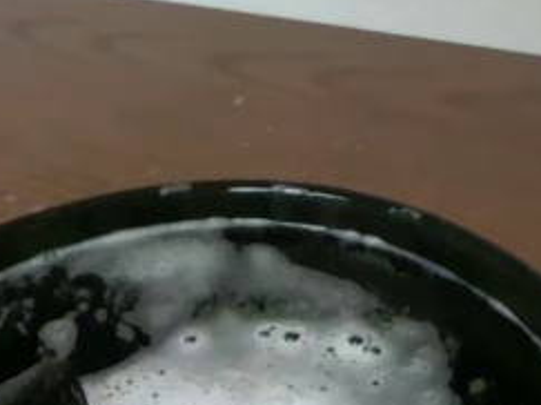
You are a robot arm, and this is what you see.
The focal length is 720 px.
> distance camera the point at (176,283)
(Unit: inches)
14.6 inches
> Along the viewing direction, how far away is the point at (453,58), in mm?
580 millimetres
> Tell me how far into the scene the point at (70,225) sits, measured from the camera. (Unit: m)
0.396 metres
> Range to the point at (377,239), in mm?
377 millimetres
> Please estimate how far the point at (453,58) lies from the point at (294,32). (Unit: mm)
145 millimetres
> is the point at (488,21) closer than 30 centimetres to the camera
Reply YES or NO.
NO
